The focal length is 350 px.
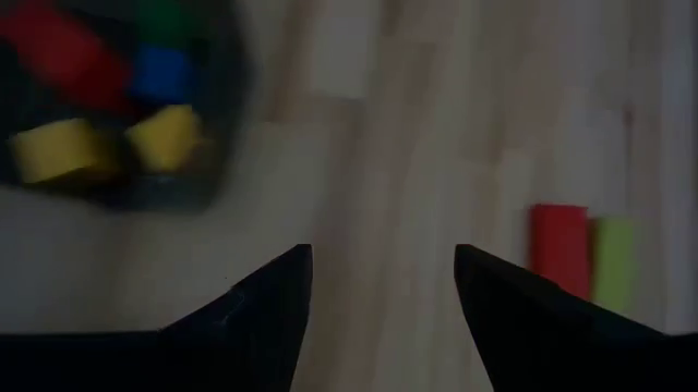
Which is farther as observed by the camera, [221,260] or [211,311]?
[221,260]

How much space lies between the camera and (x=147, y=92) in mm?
202

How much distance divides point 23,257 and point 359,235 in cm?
21.0

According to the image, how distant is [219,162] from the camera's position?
0.766 feet

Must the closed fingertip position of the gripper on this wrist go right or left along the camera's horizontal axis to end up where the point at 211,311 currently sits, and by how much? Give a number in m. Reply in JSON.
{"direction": "left", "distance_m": 0.036}

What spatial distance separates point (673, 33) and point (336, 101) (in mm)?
260

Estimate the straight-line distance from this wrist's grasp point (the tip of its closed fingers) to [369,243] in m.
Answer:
0.119

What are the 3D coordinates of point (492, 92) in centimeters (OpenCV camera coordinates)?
(10.0, -7.5, 25.0)

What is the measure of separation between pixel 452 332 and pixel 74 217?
25.1cm

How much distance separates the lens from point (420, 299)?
0.731ft

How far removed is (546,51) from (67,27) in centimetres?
31.9

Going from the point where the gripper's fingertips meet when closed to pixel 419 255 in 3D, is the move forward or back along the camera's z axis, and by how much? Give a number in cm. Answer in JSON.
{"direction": "forward", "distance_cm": 11.9}

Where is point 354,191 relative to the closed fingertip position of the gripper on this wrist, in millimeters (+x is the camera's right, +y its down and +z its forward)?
(-9, -22, 125)

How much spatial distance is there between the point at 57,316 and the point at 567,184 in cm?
33.8

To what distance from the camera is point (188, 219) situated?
0.741ft

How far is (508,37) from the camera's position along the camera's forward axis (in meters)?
0.259

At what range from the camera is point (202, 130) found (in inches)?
9.01

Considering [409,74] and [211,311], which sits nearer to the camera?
[211,311]

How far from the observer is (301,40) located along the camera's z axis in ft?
0.827

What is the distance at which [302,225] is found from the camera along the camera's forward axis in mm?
228

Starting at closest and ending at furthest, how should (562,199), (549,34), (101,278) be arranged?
(101,278) → (562,199) → (549,34)

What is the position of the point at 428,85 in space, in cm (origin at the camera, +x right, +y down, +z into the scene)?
(5.4, -7.9, 24.9)

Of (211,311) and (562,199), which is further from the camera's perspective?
(562,199)

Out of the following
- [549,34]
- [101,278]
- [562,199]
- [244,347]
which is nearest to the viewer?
[244,347]

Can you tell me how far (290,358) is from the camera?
0.084 m

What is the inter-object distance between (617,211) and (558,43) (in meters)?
0.129

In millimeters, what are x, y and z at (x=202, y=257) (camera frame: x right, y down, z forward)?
(-95, 38, 222)
